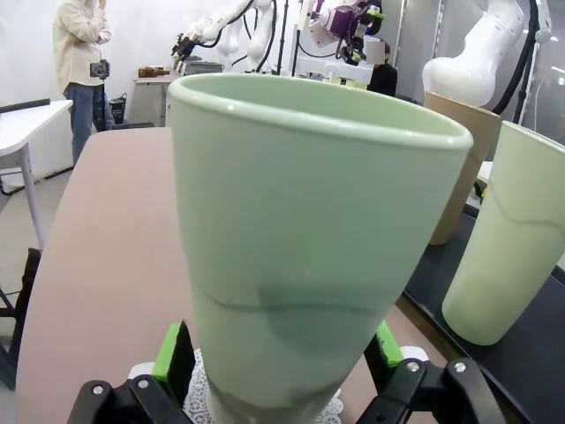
Euclidean distance the cup near (309,239) to the coaster near (200,392):
0.138 meters
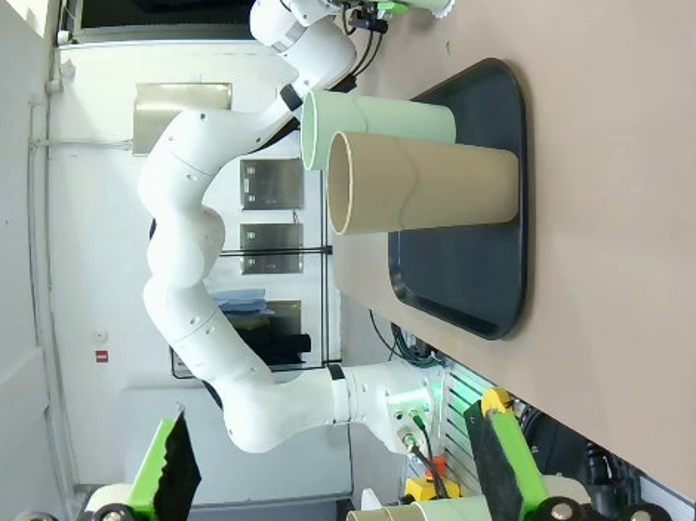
Euclidean distance the tray near (471,265) to the spot at pixel (176,49):
4.612 meters
